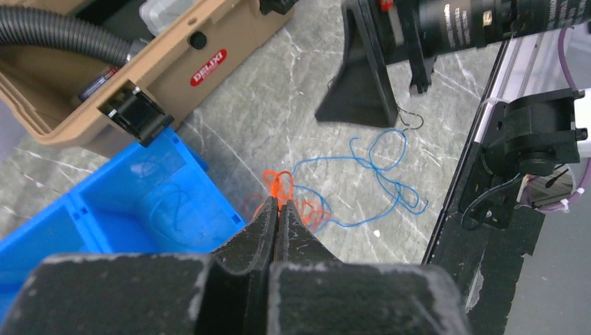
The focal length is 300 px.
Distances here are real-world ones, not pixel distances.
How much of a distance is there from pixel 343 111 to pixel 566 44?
522mm

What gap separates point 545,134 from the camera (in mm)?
331

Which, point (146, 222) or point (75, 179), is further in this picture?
point (75, 179)

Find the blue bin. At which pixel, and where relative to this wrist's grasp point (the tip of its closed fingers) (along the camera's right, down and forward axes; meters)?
(139,209), offset (-0.241, 0.047, 0.329)

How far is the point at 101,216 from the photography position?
388 millimetres

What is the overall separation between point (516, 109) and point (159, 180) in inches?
19.93

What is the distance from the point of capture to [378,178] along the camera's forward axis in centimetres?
47.1

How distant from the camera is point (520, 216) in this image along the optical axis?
0.434 metres

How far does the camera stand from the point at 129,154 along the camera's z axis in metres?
0.390

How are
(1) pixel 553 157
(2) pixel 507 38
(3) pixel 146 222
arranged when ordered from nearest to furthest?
(2) pixel 507 38, (1) pixel 553 157, (3) pixel 146 222

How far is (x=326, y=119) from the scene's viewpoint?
0.270 m

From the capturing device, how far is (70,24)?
0.381 m

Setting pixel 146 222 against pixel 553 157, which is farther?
pixel 146 222

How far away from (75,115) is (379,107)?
32.8 centimetres

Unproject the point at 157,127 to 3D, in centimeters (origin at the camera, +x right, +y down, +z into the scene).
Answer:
(-16.2, -5.0, 35.6)

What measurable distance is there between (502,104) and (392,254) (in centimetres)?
30.6

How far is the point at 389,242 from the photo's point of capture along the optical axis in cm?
44.2

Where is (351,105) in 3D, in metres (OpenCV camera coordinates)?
(0.047, -0.053, 0.248)
